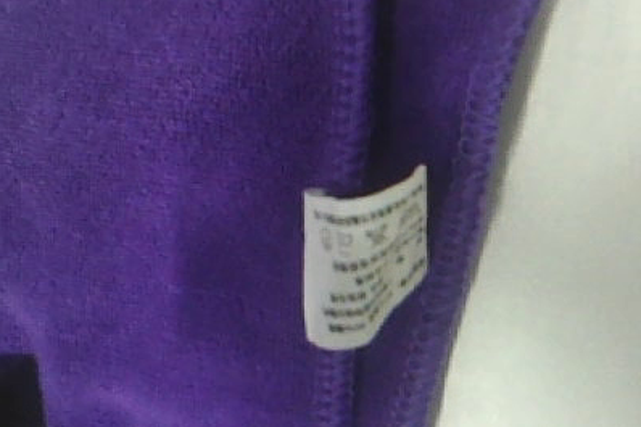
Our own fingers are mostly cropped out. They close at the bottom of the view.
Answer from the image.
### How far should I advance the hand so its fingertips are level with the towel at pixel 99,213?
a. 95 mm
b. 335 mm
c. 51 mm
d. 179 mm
c.

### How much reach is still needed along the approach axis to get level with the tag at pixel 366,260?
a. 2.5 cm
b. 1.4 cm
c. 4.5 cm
b.

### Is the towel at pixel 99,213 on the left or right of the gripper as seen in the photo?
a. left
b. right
a.

